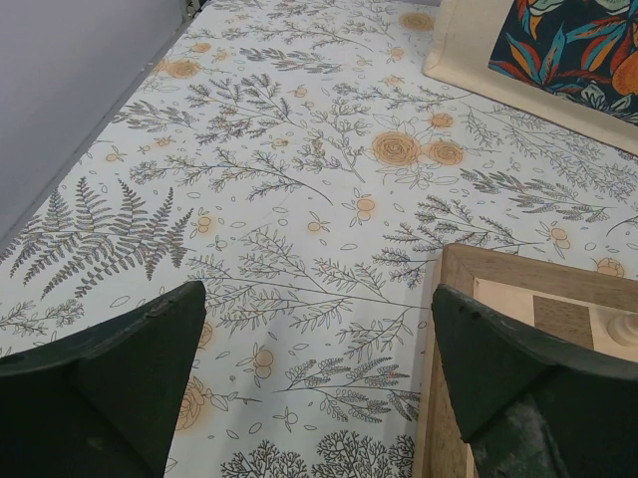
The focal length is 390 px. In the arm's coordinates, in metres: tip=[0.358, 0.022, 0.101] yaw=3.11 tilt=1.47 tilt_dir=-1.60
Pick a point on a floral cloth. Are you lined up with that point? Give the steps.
Floral cloth: at (286, 166)
Where the gripper would land if lowered vertically: (315, 365)
Error right in the image: about -0.026 m
Error up in the image: about 0.154 m
Image right, in the arm's axes = (cos(yaw), sin(yaw)) = (cos(3.11), sin(3.11)) = (-1.000, 0.032)
Image up, in the arm's axes = (-sin(yaw), cos(yaw)) = (-0.032, -1.000)
Move = error right * image right + error up * image up = -0.026 * (-1.000, 0.032) + 0.154 * (-0.032, -1.000) = (0.021, -0.155) m
New position = tip + move = (0.358, 0.022) + (0.021, -0.155) = (0.379, -0.133) m
Distance to move = sqrt(0.021^2 + (-0.155)^2) = 0.156 m
Lined up (within 0.02 m)? 0.156 >= 0.02, so no
